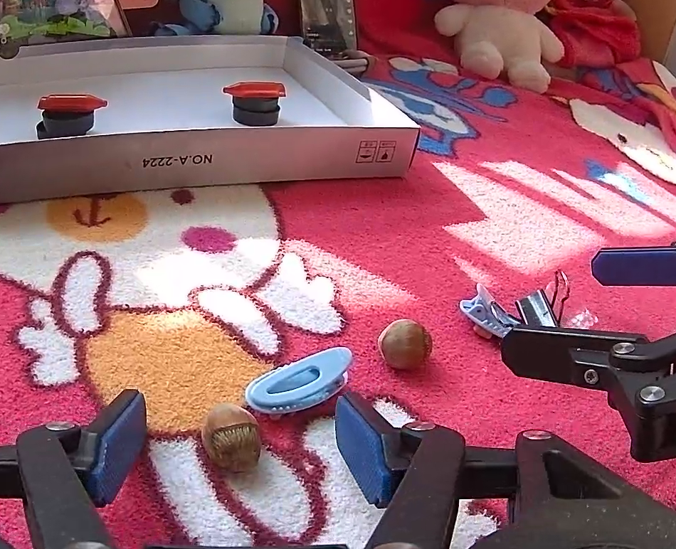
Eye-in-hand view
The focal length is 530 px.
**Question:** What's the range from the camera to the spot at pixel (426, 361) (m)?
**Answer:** 0.216 m.

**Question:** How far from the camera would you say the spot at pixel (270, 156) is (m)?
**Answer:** 0.289 m.

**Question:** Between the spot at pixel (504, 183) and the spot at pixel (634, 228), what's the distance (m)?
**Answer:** 0.113 m.

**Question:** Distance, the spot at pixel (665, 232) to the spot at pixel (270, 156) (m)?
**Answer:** 0.322 m.

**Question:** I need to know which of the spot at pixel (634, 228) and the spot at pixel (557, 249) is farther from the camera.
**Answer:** The spot at pixel (634, 228).

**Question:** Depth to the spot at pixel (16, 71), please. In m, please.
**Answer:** 0.369 m.

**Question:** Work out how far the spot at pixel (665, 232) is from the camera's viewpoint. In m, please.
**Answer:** 0.375 m.

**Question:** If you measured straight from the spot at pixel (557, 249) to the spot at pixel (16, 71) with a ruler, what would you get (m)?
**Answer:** 0.440 m.

